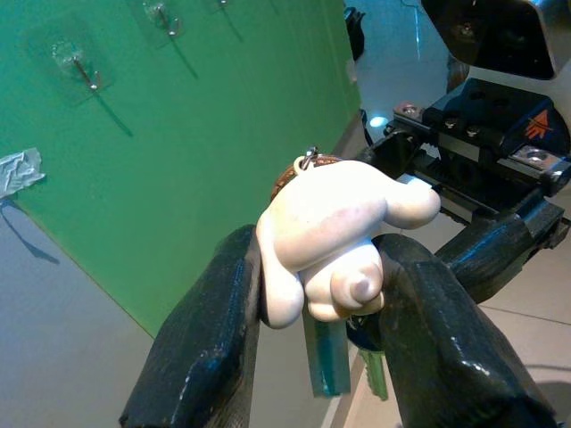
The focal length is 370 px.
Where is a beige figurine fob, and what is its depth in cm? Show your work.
Pixel: (332, 202)
Edge pixels: (262, 215), (382, 273)
Apparent span = sqrt((382 - 262)**2 + (273 - 215)**2) = 133 px
Physical span ~ 3.3 cm
Distance from the camera = focal length * physical span / apparent span = 370 * 3.3 / 133 = 9.2 cm
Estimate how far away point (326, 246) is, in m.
0.084
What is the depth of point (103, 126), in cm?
31.2
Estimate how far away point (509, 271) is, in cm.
11.8
